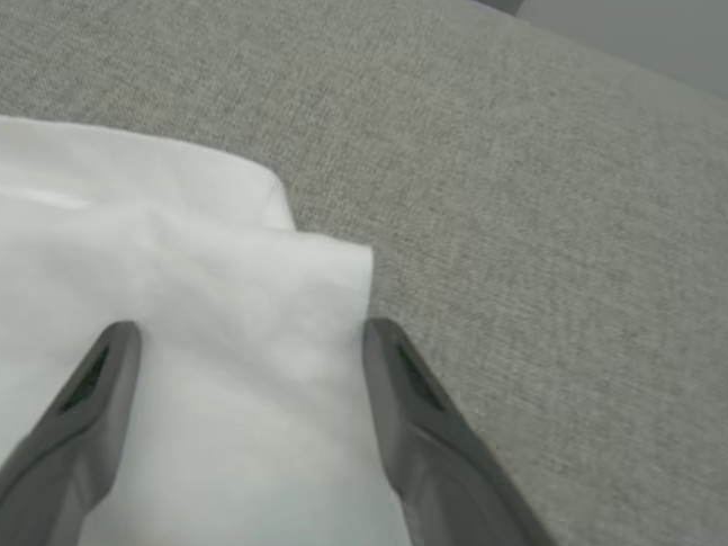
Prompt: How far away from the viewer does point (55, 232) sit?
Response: Looks like 96 mm.

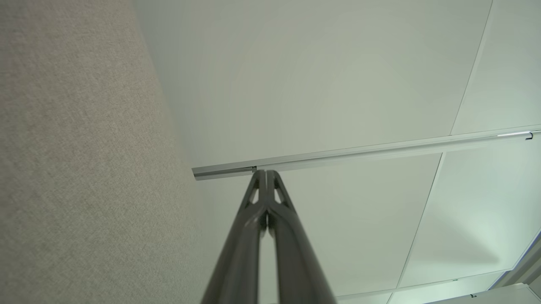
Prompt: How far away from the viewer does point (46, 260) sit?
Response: Looks like 132 mm.

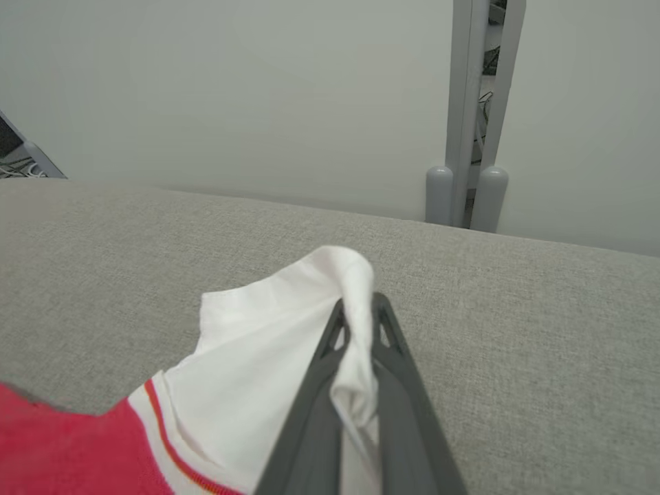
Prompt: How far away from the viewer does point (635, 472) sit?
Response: Looks like 126 mm.

